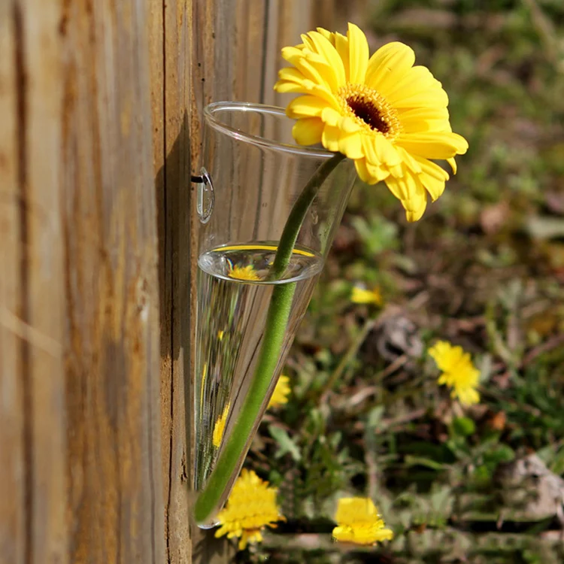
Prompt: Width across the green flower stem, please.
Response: 9 mm

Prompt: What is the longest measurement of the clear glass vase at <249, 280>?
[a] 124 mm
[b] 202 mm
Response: b

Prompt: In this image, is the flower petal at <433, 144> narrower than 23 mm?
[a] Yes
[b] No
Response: a

